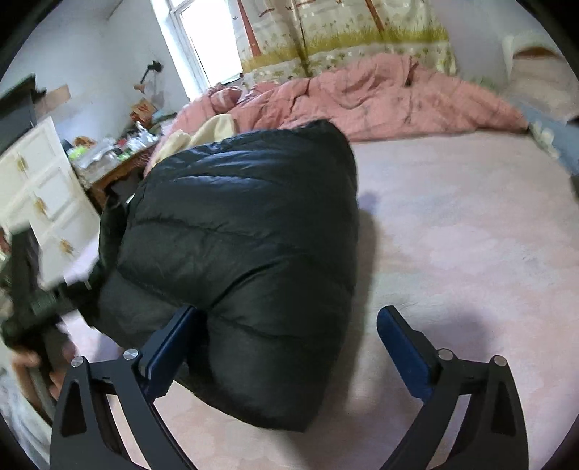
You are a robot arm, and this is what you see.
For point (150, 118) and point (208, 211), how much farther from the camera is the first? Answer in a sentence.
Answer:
Point (150, 118) is farther by 122.9 centimetres.
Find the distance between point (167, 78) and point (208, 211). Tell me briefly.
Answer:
approx 194.8 centimetres
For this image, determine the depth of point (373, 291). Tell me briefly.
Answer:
Roughly 17.8 centimetres from the viewpoint.
